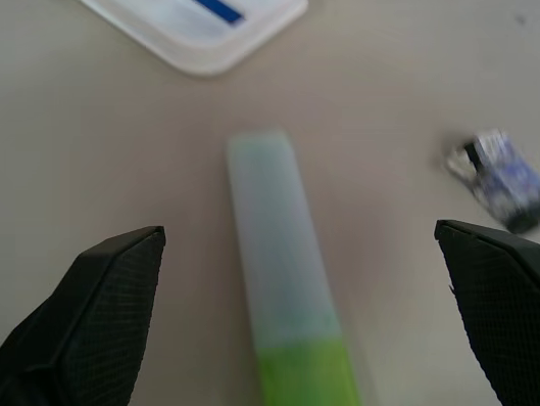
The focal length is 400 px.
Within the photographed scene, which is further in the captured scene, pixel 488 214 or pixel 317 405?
pixel 488 214

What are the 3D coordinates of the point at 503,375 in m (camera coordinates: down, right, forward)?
(0.032, 0.043, 0.074)

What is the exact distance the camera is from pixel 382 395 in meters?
0.129

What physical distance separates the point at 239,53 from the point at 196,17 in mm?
35

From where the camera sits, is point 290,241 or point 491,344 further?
point 290,241

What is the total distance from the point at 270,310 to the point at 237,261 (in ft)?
0.075

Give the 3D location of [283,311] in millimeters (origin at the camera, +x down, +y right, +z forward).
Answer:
(39, 5, 144)

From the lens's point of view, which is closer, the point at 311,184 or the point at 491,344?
the point at 491,344

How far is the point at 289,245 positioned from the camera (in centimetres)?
15.7

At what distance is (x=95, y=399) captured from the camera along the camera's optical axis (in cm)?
6.3

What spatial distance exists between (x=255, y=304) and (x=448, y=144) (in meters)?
0.123

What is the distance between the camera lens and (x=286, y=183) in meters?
0.172

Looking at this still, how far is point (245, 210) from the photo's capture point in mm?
164

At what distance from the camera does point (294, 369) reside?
0.433 ft

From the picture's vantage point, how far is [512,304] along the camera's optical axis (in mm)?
71

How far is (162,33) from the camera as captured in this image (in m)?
0.208

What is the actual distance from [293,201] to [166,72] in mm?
97

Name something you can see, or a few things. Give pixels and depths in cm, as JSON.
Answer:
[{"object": "highlighter", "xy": [282, 262], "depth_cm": 15.4}]
